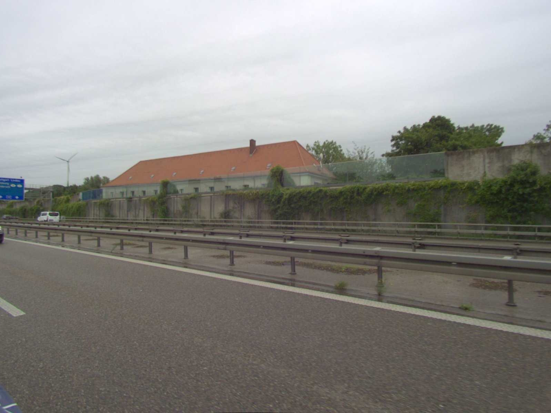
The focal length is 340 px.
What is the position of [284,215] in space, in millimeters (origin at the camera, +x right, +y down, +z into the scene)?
(833, 892, 33474)

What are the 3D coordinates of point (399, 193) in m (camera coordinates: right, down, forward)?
(9.50, -1.00, 27.11)

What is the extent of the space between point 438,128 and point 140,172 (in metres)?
51.4

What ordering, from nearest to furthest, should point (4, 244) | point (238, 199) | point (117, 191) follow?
point (4, 244) → point (238, 199) → point (117, 191)

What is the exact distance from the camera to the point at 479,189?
23728 millimetres

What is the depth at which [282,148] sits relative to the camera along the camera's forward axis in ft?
165

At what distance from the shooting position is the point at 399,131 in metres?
37.6

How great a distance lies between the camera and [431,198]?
25.7 m

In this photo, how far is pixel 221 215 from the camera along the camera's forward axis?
3996cm

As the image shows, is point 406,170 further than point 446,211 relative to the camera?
Yes

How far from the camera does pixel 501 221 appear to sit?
2312cm

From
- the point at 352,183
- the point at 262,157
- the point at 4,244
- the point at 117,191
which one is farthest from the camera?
the point at 117,191

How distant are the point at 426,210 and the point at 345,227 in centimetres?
603

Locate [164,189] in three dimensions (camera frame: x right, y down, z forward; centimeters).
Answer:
(-1560, -239, 4736)

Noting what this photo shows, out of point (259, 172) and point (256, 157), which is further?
point (256, 157)

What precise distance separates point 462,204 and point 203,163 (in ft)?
136

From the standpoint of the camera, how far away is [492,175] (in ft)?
77.4

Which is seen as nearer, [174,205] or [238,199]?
[238,199]

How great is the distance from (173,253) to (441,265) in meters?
8.69

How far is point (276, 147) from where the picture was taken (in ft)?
168

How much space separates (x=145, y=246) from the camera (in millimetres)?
13605

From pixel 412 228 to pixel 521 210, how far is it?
250 inches

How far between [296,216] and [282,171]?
16.3ft
